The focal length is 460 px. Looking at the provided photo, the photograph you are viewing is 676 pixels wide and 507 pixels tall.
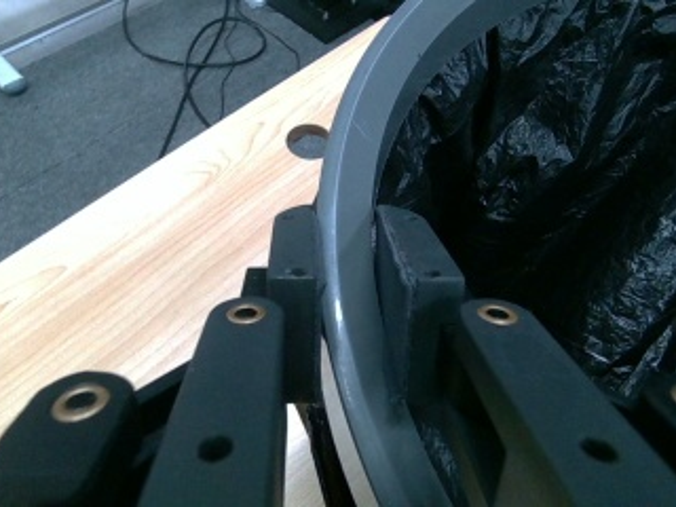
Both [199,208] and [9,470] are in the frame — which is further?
[199,208]

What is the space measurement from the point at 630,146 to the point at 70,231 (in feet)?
1.364

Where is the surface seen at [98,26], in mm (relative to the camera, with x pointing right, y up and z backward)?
(-799, 757, -1480)

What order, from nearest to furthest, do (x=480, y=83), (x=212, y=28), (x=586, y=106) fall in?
(x=480, y=83)
(x=586, y=106)
(x=212, y=28)

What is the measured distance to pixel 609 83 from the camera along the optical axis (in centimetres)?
18.8

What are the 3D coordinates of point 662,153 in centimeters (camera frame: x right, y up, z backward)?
(13.5, 4.2, -19.6)

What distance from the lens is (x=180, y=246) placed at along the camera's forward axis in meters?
0.403

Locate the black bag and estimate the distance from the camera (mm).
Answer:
(607, 159), 201 mm

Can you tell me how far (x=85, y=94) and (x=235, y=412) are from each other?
1548 millimetres

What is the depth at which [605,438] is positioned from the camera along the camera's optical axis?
53mm

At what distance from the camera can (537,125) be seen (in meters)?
0.191

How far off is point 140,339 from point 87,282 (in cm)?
7.3

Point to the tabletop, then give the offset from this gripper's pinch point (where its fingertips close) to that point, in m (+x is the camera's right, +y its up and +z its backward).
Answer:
(110,263), offset (-0.202, -0.006, -0.276)

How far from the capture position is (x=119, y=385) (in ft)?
0.202

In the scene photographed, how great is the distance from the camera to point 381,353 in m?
0.088

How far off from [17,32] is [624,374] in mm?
1855

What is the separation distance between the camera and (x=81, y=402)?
0.060 m

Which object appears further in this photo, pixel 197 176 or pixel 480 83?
pixel 197 176

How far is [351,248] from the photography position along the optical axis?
0.096 m
